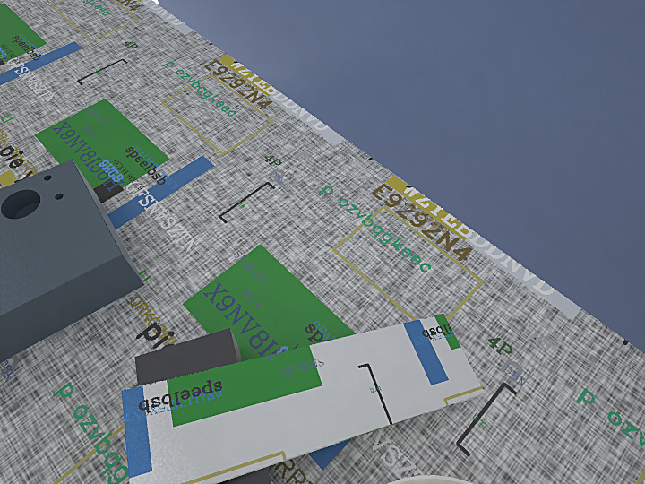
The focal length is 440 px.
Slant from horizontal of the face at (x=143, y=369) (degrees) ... 0
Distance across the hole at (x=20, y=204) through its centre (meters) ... 0.03
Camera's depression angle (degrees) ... 58
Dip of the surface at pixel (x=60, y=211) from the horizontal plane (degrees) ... 0
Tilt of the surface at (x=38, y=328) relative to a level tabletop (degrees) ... 90
